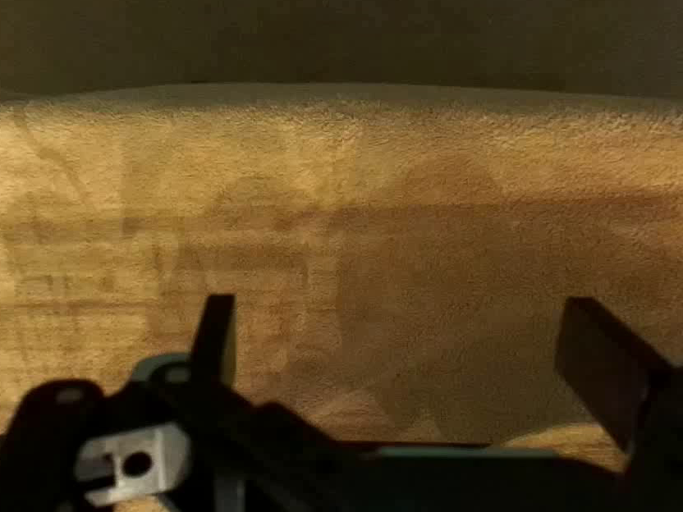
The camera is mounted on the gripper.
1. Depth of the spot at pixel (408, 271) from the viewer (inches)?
19.5
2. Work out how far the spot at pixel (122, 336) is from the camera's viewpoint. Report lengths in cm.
53.3
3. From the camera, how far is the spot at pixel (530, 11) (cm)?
109.9
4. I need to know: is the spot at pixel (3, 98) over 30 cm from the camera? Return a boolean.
True
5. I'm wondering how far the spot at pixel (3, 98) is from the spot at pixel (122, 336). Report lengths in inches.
9.2
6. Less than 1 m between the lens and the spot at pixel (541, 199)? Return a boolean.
True
